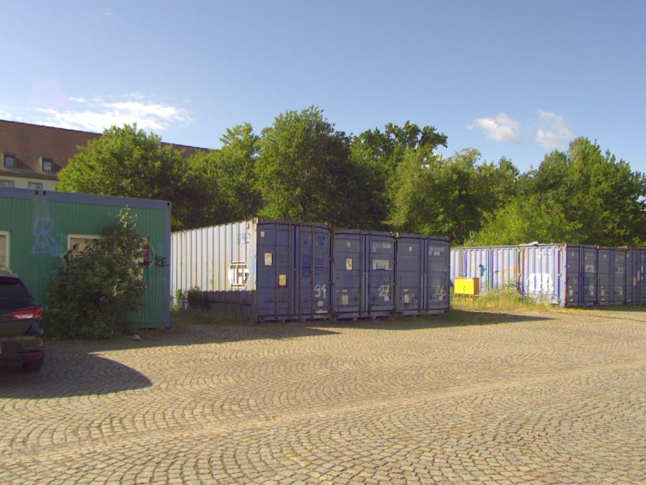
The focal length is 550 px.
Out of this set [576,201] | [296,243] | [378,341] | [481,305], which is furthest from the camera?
[576,201]

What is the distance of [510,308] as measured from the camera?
812 inches

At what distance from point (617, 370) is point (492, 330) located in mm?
4813

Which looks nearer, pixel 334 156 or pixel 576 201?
pixel 334 156

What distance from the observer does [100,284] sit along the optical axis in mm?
10816

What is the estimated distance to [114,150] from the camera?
31051mm

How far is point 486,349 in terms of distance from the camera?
1079 centimetres

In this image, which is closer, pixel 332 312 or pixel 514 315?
pixel 332 312

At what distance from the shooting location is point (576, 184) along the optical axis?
66.5 m

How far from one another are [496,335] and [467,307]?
8.00 m

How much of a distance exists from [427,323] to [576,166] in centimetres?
5798

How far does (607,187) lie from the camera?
63519mm

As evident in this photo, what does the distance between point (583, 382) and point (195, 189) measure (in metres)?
28.0

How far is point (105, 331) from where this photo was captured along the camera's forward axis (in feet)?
35.2

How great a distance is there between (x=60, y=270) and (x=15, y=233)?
1.14 metres

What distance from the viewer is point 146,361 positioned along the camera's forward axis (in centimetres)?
837

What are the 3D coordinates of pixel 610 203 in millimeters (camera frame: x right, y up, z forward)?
(31807, 4088, 63990)

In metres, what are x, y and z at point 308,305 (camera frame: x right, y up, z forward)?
(-0.42, -1.70, 15.37)

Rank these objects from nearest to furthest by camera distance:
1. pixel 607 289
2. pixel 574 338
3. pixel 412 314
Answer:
pixel 574 338, pixel 412 314, pixel 607 289

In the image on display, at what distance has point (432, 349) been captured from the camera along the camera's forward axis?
10710mm

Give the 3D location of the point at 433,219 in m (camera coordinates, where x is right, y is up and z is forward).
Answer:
(10.21, 2.04, 52.41)

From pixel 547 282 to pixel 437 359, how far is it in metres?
16.0

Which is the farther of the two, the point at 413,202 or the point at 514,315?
the point at 413,202
